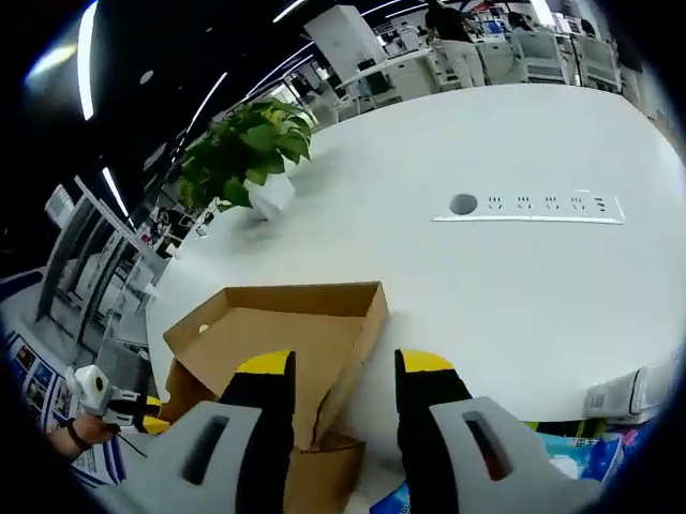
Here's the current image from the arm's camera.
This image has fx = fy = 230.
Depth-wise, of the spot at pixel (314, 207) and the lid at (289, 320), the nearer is the lid at (289, 320).
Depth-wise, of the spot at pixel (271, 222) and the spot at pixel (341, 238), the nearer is the spot at pixel (341, 238).
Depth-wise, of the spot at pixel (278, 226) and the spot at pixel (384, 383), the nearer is the spot at pixel (384, 383).
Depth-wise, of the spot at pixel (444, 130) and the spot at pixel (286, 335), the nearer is the spot at pixel (286, 335).
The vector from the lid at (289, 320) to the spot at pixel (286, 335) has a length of 2.8 cm.
